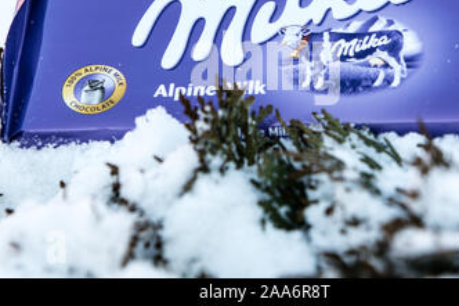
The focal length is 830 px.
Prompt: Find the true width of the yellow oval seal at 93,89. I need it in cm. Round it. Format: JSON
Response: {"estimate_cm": 2}

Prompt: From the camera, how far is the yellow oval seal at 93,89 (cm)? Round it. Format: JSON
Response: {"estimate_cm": 28}

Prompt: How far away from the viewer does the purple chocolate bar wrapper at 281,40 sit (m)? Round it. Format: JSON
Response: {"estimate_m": 0.28}

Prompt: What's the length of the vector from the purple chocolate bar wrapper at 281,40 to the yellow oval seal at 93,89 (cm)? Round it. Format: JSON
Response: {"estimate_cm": 7}

